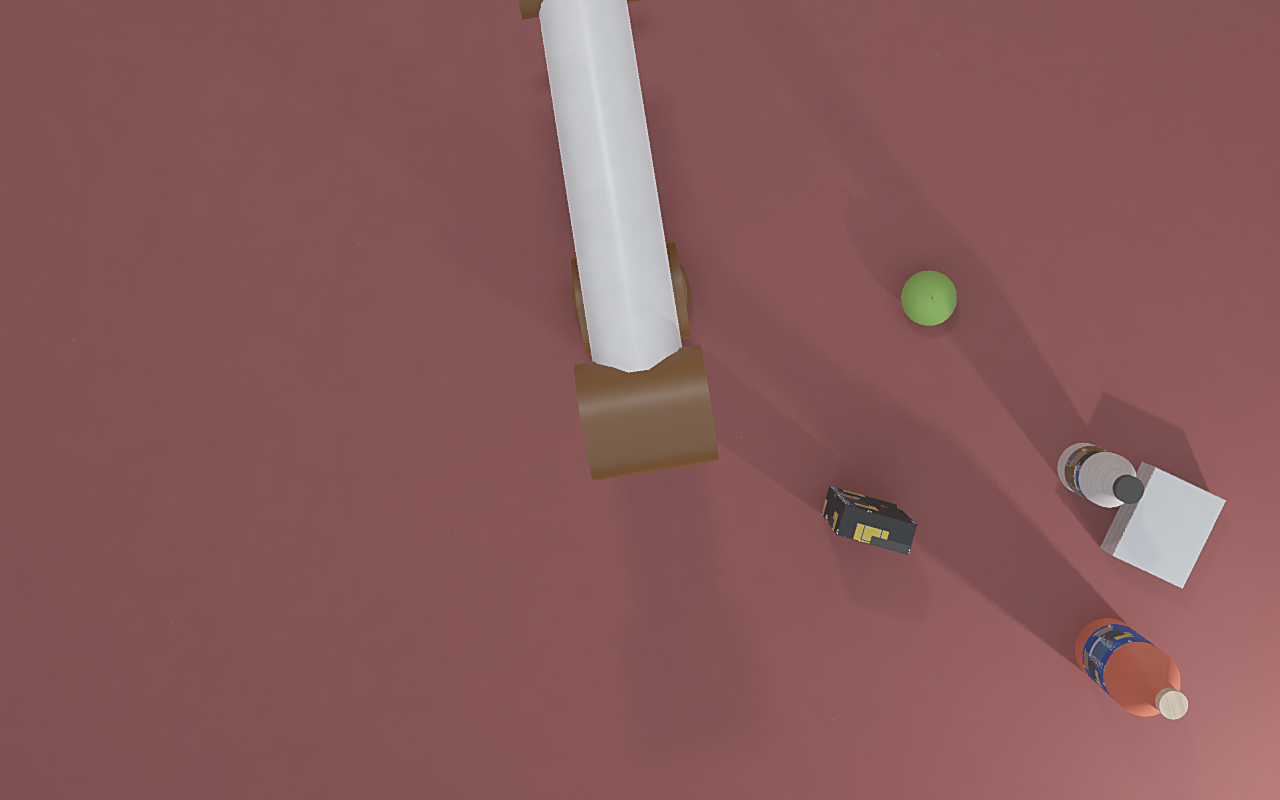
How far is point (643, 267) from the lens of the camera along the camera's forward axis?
5.844ft

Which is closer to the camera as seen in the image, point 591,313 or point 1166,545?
point 591,313

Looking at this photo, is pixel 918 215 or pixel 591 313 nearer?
pixel 591 313

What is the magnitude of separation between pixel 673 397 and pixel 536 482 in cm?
66.5

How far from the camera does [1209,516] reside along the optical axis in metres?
2.329

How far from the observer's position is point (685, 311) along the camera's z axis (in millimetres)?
2137

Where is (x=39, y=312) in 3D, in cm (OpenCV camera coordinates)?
(-70.6, -10.3, 237.5)

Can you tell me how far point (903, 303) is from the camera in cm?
233.9

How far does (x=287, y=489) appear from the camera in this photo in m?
2.390

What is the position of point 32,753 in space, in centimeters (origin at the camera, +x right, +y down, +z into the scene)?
(-72.5, 42.2, 241.2)

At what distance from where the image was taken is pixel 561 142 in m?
1.820

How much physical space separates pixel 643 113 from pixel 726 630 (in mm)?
789

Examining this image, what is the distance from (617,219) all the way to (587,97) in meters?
0.114

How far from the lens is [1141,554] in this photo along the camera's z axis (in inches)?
91.81

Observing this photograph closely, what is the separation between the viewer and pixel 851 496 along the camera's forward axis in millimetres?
2327

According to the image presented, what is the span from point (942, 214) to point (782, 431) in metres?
0.316
